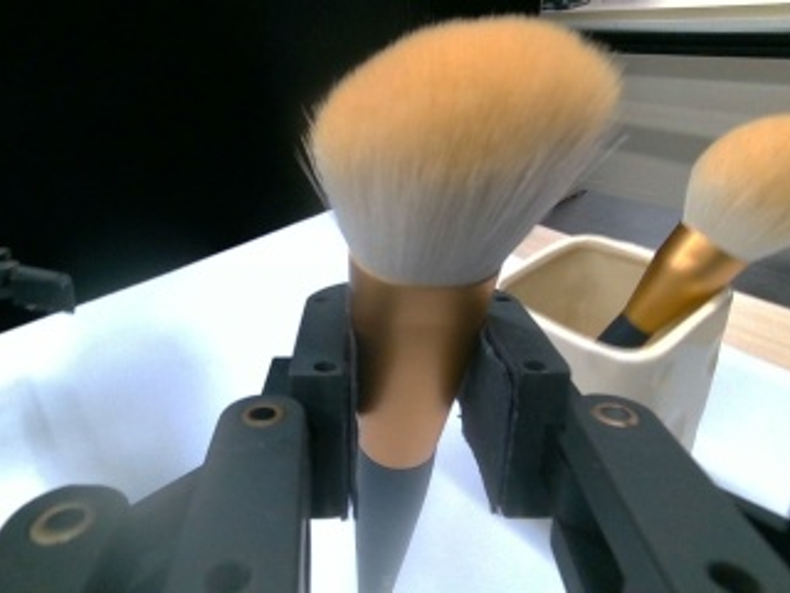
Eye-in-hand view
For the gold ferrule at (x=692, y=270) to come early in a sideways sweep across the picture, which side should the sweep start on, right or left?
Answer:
right
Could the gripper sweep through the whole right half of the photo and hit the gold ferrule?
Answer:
yes
